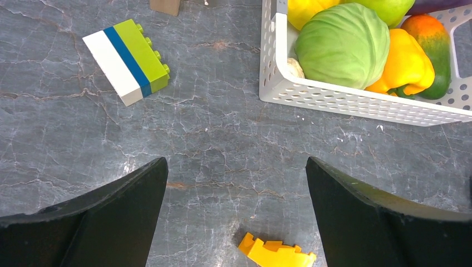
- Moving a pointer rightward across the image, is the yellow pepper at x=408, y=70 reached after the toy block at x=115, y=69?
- yes
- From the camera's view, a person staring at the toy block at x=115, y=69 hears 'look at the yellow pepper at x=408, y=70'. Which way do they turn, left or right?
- right
